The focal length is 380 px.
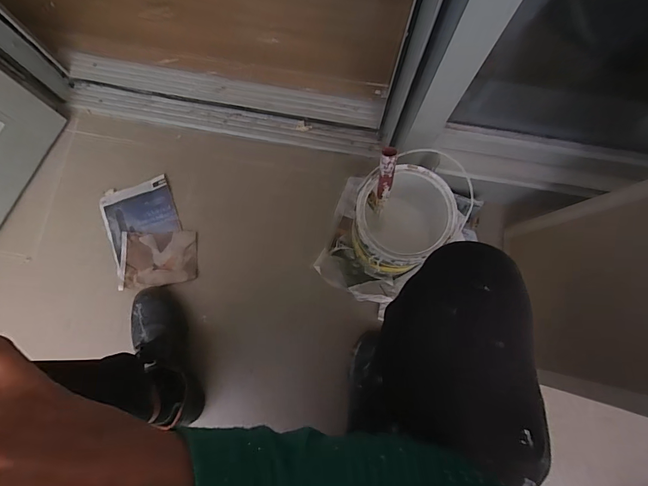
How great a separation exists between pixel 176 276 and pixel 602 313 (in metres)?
0.787

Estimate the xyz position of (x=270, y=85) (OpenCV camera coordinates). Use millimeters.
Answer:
(-123, -363, 885)

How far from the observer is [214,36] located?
0.959m

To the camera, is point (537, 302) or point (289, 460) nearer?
point (289, 460)

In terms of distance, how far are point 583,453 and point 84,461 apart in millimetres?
866

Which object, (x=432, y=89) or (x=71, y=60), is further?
(x=71, y=60)

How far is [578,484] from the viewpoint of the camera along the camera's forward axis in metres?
0.720

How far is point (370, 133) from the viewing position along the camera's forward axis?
87.5 centimetres

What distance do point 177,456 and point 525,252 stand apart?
2.605ft

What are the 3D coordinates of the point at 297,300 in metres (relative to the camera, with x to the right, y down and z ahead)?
(-0.061, 0.132, 0.882)

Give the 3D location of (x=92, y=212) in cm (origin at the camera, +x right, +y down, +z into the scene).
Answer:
(-52.1, -6.9, 86.2)

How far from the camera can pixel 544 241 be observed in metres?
0.743

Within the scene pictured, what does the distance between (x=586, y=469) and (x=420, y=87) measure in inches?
29.95

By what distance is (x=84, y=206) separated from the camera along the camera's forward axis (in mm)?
865

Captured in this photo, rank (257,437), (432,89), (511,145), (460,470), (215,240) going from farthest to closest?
(215,240), (511,145), (432,89), (460,470), (257,437)

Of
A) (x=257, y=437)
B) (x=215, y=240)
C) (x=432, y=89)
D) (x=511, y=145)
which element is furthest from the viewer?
(x=215, y=240)

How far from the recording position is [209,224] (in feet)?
2.810

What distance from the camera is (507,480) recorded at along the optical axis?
368 millimetres

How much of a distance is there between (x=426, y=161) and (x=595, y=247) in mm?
338

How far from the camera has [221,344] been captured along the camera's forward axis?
2.691 feet

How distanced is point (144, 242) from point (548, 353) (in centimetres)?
86.3

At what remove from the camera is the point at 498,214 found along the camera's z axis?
0.839 metres

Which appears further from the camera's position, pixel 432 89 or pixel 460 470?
pixel 432 89
